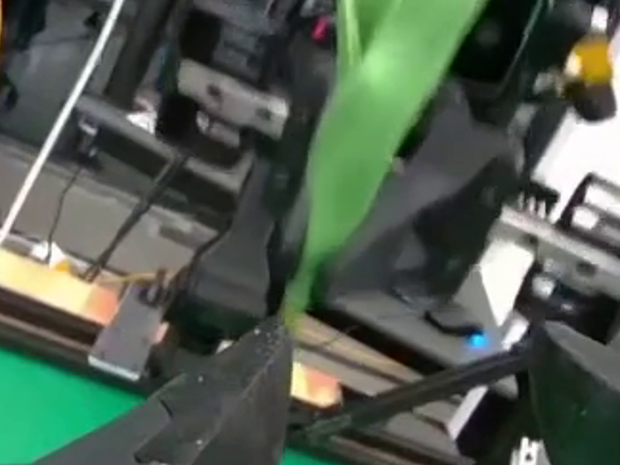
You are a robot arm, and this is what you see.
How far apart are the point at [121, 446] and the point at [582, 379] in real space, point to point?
about 6.1 centimetres

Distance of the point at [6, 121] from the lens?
about 322.3 centimetres

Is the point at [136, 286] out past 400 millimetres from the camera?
yes

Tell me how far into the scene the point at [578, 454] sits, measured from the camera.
about 8.6 centimetres

